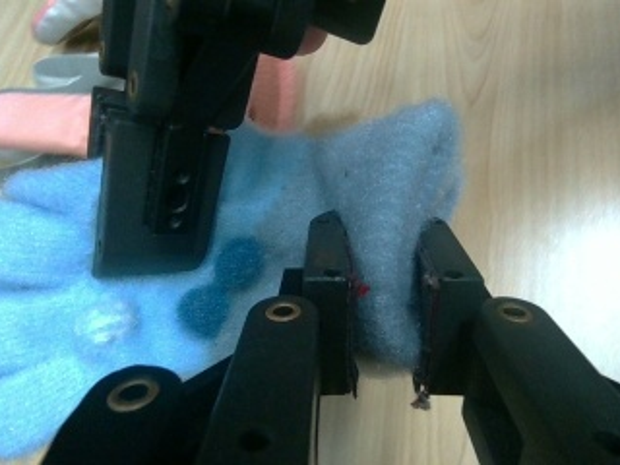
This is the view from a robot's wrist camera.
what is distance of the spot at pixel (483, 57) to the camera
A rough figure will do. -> About 23 centimeters
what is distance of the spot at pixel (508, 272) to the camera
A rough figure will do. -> About 19 centimeters
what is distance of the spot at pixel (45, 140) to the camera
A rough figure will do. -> About 23 centimeters
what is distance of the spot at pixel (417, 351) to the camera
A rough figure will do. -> About 8 centimeters
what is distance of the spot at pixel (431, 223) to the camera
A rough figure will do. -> About 9 centimeters
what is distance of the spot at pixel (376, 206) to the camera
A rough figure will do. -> About 9 centimeters
